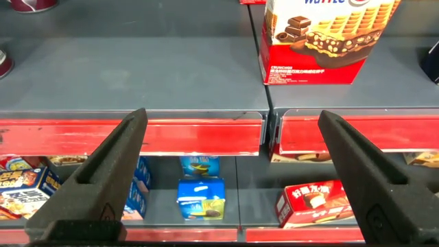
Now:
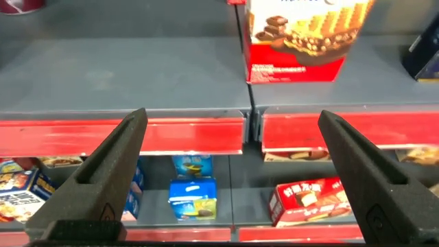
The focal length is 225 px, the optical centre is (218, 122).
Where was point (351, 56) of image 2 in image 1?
[371, 58]
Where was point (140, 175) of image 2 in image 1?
[147, 174]
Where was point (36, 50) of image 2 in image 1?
[50, 49]
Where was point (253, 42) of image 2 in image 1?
[274, 44]
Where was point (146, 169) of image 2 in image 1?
[153, 169]
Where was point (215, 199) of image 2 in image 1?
[223, 199]
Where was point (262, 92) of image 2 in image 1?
[280, 94]
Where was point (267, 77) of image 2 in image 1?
[286, 78]
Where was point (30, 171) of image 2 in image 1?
[39, 169]
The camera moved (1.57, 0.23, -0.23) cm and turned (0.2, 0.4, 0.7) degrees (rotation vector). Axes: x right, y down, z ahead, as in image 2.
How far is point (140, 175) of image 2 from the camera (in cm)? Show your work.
Match in image 1: (147, 174)
Lens distortion: small
Corrected for the turn = (147, 174) rotated by (-0.2, -0.4, -0.7) degrees = (146, 176)
Parallax in x = 146 - 140 = 6 px, too small to triangulate
Depth ≈ 58.0 cm
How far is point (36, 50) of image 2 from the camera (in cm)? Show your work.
Match in image 1: (50, 49)
Lens distortion: small
Corrected for the turn = (50, 49) rotated by (-0.2, -0.4, -0.7) degrees = (47, 52)
Parallax in x = 47 - 36 = 11 px
Pixels from centre = 47 - 218 = -171 px
Depth = (focal length * move right - pixels from centre * move ahead) / parallax = (225 * 1.57 - (-171) * (-0.23)) / 11 = (353.25 - 39.33) / 11 = 313.92 / 11 = 28.5 cm
